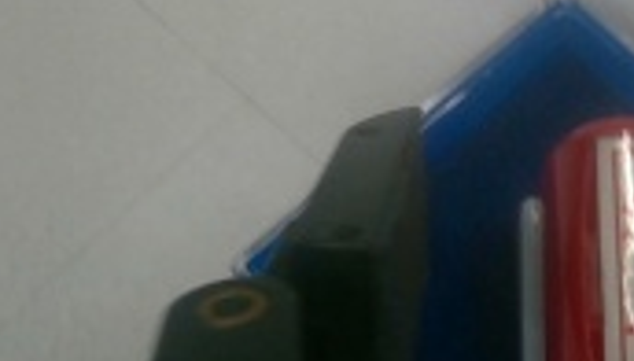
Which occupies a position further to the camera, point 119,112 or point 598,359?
point 119,112

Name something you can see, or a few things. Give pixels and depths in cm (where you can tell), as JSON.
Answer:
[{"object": "blue-lined clear plastic case", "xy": [477, 167]}, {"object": "red cylindrical stamp", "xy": [624, 296], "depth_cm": 8.7}]

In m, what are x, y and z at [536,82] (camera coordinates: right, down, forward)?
(0.043, -0.019, 0.152)

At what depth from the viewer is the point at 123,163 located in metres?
0.182

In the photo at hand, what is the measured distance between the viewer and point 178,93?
0.185 meters

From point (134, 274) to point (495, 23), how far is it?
0.092 meters

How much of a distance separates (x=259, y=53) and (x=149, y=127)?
0.028m

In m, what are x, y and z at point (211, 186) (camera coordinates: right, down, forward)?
(-0.021, 0.001, 0.176)

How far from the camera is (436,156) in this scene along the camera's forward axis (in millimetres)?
151

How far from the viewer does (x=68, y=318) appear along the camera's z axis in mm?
173

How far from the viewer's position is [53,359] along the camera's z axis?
170 millimetres

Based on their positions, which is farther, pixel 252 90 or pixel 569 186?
pixel 252 90

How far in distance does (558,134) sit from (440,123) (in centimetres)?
2.3

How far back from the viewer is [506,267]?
14.3cm

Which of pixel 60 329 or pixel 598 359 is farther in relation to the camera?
pixel 60 329

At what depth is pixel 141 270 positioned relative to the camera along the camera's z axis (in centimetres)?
17.3

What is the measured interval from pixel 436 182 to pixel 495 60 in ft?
0.090

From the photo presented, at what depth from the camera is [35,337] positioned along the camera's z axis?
17.3 centimetres
